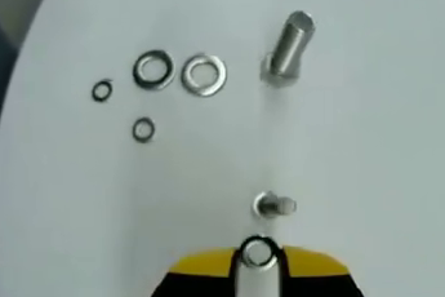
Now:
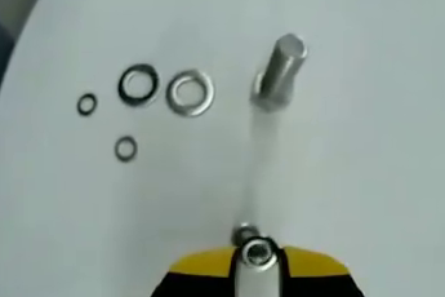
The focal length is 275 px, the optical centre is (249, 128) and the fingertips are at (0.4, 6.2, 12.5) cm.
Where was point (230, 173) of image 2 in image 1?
[243, 153]
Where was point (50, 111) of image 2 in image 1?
[64, 102]
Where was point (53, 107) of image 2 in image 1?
[66, 98]
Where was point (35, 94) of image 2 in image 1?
[46, 86]
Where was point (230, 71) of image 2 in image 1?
[239, 52]
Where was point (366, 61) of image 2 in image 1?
[364, 41]
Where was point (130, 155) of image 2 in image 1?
[147, 136]
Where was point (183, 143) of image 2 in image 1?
[198, 124]
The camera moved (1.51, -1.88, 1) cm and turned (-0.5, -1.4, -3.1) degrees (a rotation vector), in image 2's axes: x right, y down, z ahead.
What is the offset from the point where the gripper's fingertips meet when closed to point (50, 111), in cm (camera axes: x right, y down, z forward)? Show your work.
Match in image 1: (64, 102)
Lens distortion: too large to triangulate
Estimated depth ≈ 18.0 cm
Right of the camera ≈ -16.2 cm
Down from the camera ≈ -1.4 cm
From the fingertips = (right, down, depth) − fingertips = (-16.2, -1.4, 18.0) − (0.4, 6.2, 12.5) = (-16.6, -7.6, 5.5) cm
Between the fingers? no
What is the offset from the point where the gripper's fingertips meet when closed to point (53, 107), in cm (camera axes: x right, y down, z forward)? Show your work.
Match in image 1: (66, 98)
Lens distortion: too large to triangulate
Estimated depth ≈ 18.1 cm
Right of the camera ≈ -15.9 cm
Down from the camera ≈ -1.7 cm
From the fingertips = (right, down, depth) − fingertips = (-15.9, -1.7, 18.1) − (0.4, 6.2, 12.5) = (-16.3, -7.9, 5.6) cm
Between the fingers? no
